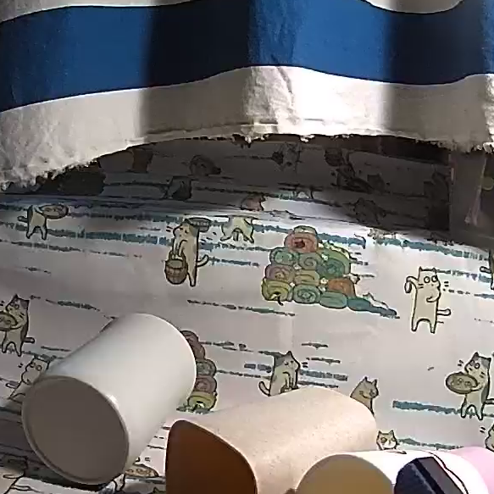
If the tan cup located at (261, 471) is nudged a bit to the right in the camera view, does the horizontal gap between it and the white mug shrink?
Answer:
no
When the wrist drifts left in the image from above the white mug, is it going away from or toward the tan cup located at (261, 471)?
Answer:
away from
